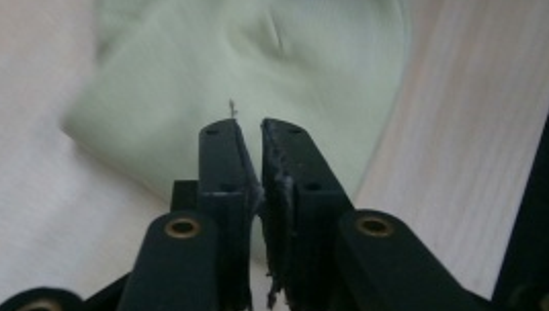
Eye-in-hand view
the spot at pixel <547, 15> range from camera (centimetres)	19
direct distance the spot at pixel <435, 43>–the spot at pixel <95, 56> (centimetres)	12
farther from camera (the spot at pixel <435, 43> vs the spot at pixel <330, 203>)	spot at pixel <435, 43>
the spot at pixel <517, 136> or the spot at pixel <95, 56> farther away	spot at pixel <517, 136>
